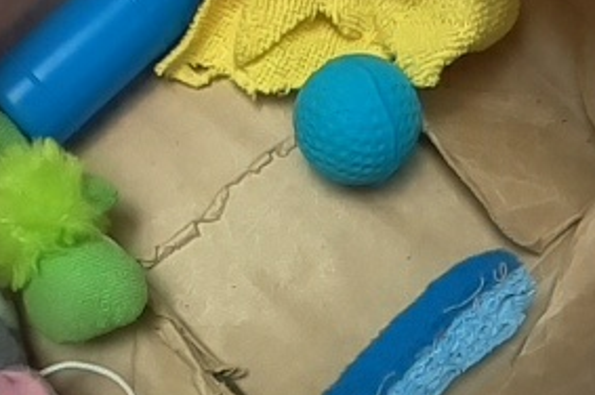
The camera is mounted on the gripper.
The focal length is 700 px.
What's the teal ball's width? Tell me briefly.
Probably around 1.5 inches.
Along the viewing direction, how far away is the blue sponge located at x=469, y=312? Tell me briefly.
Maybe 8.4 inches.
